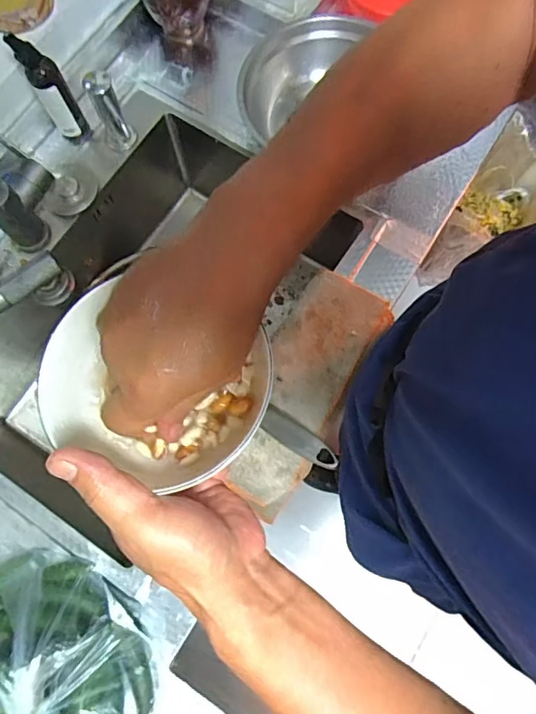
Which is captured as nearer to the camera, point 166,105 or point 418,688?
point 418,688

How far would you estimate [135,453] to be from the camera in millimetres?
325

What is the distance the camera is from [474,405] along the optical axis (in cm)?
27.4

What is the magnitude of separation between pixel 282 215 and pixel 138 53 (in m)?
0.686

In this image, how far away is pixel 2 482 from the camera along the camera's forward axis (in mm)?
630

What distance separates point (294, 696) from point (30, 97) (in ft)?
2.545

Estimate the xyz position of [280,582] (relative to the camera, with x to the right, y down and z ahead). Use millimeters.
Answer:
(7, 134, 294)

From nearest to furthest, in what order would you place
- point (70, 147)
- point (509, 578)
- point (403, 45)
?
point (509, 578) → point (403, 45) → point (70, 147)

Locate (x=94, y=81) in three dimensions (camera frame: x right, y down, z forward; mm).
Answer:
(-225, -359, 638)

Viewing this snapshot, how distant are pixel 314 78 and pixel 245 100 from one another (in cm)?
13.6

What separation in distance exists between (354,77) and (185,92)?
1.924 feet

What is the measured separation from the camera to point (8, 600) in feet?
1.772

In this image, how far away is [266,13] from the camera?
743 millimetres

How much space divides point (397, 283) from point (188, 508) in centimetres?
80.0

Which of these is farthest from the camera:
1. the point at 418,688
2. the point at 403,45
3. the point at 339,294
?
the point at 339,294

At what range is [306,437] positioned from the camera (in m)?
0.549

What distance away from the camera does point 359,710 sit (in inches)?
10.81

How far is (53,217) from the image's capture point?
71.3cm

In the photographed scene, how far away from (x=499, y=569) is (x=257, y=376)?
0.175 metres

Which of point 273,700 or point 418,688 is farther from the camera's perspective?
point 418,688

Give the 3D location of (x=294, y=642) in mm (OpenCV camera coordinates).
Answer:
(15, 160, 277)

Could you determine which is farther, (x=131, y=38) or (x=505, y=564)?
(x=131, y=38)

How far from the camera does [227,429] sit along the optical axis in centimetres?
32.5
